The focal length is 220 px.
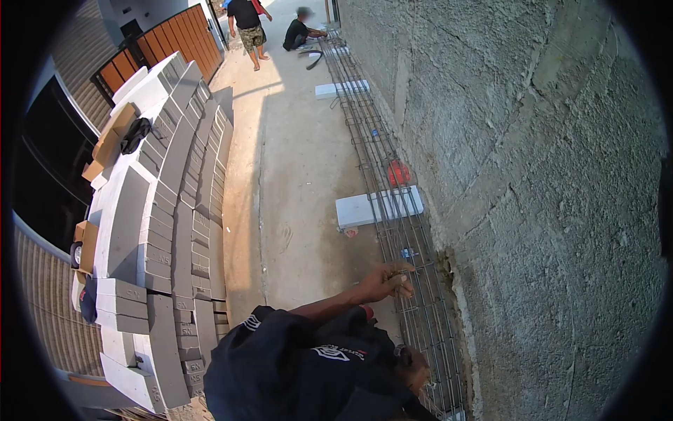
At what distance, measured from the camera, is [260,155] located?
193.3cm

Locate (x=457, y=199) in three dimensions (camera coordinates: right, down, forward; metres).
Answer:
(0.589, -0.045, 1.023)

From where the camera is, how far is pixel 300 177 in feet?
5.792

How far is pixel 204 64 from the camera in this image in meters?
2.278

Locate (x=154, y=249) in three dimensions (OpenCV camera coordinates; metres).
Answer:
(-0.974, 0.209, 0.768)

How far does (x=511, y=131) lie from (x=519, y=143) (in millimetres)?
50

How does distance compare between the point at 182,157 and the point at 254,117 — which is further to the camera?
the point at 254,117

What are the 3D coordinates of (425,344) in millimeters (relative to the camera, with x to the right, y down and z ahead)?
(481, 811, 1036)

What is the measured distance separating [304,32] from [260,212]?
110.42 inches

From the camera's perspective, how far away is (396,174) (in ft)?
5.213

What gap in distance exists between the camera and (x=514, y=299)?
0.607 metres

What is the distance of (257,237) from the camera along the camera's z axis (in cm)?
155.9

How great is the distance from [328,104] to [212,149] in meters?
1.242

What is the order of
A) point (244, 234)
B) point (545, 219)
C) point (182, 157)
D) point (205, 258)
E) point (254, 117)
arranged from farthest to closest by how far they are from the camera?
point (254, 117), point (244, 234), point (205, 258), point (182, 157), point (545, 219)

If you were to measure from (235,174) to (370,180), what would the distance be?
1244 millimetres

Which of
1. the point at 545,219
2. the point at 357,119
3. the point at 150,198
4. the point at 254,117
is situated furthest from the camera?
the point at 254,117

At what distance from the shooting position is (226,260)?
148.8cm

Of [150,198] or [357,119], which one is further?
[357,119]

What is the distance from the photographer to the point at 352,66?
231.3 centimetres

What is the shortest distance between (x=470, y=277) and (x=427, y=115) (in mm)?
944

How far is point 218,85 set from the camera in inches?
103.86

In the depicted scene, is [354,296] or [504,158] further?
[504,158]

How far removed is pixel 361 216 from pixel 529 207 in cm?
109.5
